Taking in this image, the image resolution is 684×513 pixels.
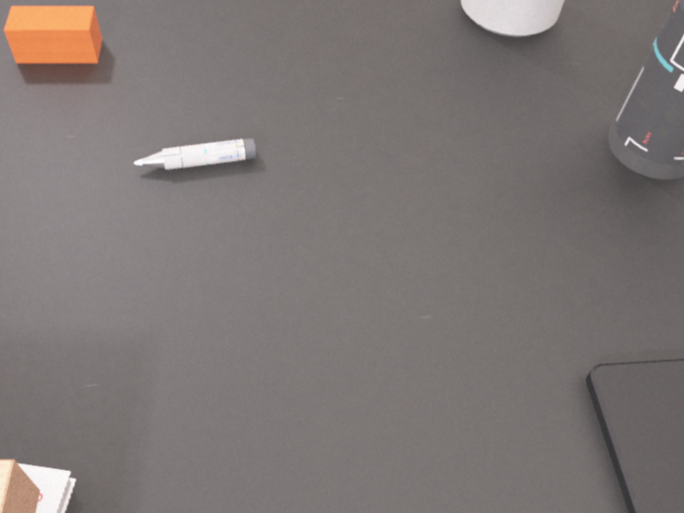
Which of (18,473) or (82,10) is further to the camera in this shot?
(82,10)

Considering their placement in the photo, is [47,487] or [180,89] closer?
[47,487]

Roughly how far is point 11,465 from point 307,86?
14.71 inches

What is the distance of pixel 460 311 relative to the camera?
1.520ft

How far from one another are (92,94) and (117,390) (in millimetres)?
257

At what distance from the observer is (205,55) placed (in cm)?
59.3

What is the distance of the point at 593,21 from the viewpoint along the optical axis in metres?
0.651

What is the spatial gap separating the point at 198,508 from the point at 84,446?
0.074 meters

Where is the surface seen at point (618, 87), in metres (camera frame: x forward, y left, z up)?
(0.601, -0.227, 0.139)

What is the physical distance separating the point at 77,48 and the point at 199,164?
0.503 feet

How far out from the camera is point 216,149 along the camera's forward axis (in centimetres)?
51.2

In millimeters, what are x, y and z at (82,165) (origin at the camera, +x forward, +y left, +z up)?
(514, 186, 65)

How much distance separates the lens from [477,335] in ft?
1.488

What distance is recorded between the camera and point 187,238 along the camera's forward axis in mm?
482

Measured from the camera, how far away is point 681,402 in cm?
42.3

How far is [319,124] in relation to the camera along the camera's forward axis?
1.817 feet

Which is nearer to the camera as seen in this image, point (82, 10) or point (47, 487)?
point (47, 487)

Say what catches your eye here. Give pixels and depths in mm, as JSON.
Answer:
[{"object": "marker", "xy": [201, 154], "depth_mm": 511}, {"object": "block", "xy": [54, 34], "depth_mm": 553}]
